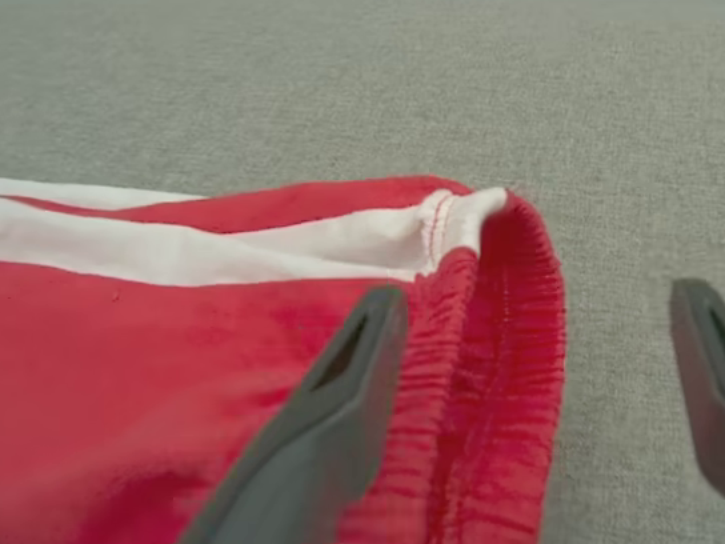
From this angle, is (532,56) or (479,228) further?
(532,56)

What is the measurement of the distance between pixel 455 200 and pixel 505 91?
143 millimetres

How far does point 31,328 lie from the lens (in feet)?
0.62

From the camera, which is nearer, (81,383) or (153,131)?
(81,383)

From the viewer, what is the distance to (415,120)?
0.866 ft

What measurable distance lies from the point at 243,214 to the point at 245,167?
60mm

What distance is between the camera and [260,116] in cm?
28.3

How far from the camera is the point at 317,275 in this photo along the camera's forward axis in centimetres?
17.2

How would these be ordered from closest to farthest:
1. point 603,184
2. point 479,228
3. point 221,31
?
point 479,228 → point 603,184 → point 221,31

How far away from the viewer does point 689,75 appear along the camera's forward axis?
263mm

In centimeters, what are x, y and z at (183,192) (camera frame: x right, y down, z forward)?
(-6.2, -2.8, 25.4)

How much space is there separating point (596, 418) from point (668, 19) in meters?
0.24

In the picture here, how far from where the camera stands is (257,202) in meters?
0.20

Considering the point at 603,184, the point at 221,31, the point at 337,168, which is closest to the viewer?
the point at 603,184

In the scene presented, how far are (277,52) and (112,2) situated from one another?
139mm

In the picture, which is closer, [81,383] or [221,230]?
[81,383]

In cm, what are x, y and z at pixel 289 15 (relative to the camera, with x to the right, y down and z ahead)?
(-3.7, -13.4, 35.8)

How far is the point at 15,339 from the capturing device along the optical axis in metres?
0.19

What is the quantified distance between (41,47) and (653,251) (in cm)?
31.7

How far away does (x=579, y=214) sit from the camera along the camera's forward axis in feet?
0.70

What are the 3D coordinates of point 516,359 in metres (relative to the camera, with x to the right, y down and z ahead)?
(0.033, 0.019, 0.140)

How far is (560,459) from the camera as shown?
159 millimetres

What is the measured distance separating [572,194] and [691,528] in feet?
0.38
